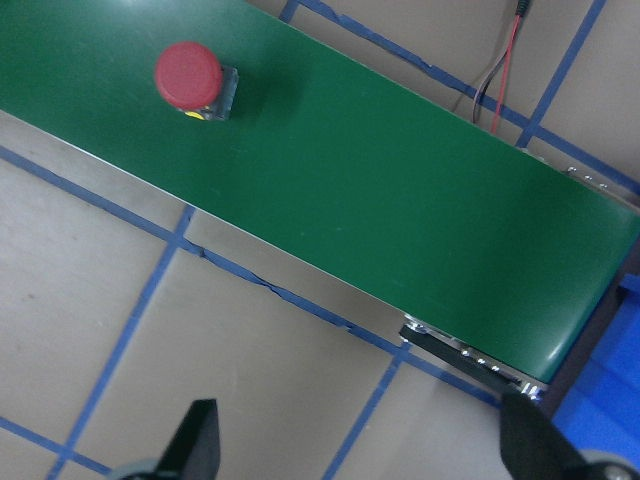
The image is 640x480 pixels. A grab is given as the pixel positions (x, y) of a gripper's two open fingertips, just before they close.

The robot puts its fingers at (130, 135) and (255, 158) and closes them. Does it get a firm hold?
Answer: No

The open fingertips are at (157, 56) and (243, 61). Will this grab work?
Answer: Yes

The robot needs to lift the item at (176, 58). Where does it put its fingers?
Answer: [[169, 121], [227, 47]]

